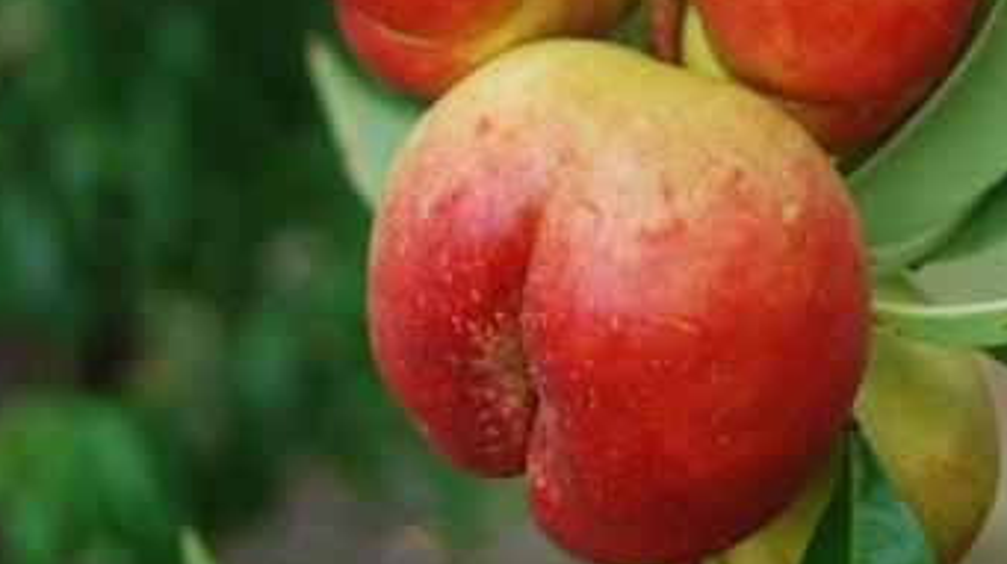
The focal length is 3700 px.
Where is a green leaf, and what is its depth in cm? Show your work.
Pixel: (358, 119)
Edge pixels: (320, 39), (382, 187)
Size in pixels = √((382 − 320)² + (187 − 39)²) = 160 px
Actual size ≈ 2.2 cm
Depth = focal length × actual size ÷ size in pixels = 3700 × 2.2 ÷ 160 = 50.9 cm
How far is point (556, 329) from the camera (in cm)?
41.0
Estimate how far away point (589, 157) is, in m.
0.414
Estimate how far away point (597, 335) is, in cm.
40.7
